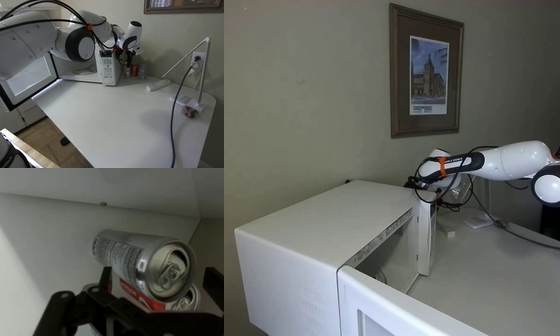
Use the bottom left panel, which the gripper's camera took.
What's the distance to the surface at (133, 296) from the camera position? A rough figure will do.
24 cm
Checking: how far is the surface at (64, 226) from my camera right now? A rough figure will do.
25 cm
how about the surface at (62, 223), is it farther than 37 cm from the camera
no
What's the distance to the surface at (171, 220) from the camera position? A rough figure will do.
32 cm
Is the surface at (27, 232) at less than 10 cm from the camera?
no
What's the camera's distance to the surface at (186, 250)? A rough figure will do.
14 cm
